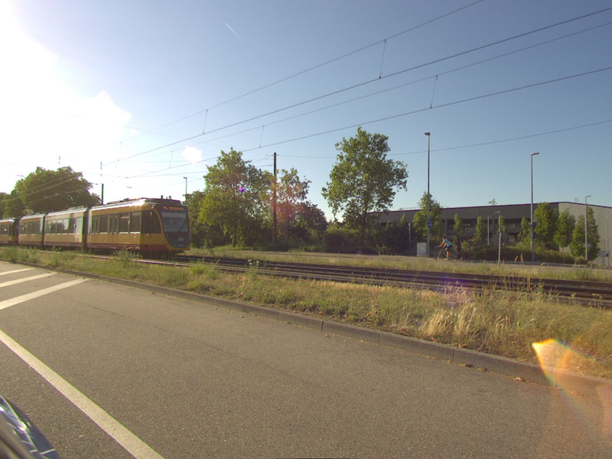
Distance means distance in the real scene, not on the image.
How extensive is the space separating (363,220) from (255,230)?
2008 cm

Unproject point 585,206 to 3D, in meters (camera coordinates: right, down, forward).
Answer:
(57.08, -4.59, 76.04)

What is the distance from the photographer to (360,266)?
1636 centimetres

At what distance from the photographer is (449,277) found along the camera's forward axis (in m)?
13.3

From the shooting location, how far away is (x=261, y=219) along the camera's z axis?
5713 centimetres

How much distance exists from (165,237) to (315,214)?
74.9 feet

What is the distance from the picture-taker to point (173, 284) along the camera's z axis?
9.94 m

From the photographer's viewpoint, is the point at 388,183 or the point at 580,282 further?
the point at 388,183

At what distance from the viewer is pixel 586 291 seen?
9.99 meters

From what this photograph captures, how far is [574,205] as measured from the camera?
77.3 m

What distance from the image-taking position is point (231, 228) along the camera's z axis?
5589 cm

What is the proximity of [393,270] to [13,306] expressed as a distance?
11.6 meters

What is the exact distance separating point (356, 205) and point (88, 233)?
903 inches

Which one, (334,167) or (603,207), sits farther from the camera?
(603,207)

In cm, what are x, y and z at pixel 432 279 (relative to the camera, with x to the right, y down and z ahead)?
(435, 168, 1301)

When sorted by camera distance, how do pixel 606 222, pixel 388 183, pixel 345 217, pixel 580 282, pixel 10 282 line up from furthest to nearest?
pixel 606 222 → pixel 345 217 → pixel 388 183 → pixel 10 282 → pixel 580 282

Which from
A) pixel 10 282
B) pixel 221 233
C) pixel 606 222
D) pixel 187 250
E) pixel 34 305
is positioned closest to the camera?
pixel 34 305

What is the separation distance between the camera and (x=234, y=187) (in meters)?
55.5

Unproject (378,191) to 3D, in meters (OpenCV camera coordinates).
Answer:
(6.57, -3.35, 34.14)

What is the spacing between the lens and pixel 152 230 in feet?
76.2

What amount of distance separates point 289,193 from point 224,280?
31.4m

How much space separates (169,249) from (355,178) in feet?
74.2

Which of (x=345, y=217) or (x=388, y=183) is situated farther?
(x=345, y=217)
